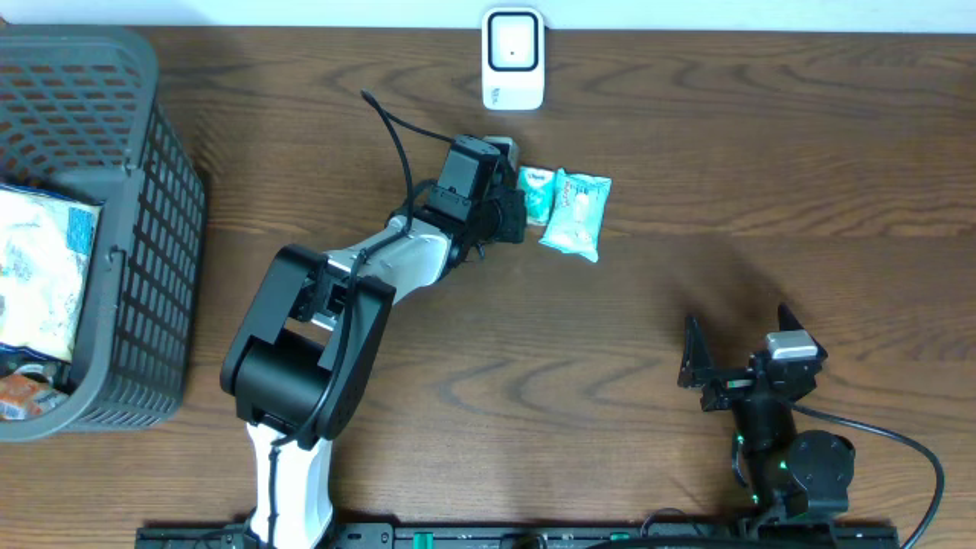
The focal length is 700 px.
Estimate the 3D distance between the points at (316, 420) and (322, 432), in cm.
1.1
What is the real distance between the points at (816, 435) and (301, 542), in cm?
47.4
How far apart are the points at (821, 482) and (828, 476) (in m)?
0.009
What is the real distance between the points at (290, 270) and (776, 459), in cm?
45.0
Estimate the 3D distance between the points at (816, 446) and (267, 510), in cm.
48.5
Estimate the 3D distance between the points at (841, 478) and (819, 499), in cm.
2.8
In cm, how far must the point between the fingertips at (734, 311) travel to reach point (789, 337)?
6.5
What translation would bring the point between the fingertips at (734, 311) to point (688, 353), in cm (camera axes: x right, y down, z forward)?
-5.2, 4.4, -0.7
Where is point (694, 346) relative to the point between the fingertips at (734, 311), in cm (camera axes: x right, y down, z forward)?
-5.6, 3.4, -4.2
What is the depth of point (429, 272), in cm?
67.5
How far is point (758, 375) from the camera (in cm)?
69.6
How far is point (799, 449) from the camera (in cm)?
60.0
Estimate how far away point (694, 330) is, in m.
0.738
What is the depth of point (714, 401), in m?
0.713
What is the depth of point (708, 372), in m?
0.699
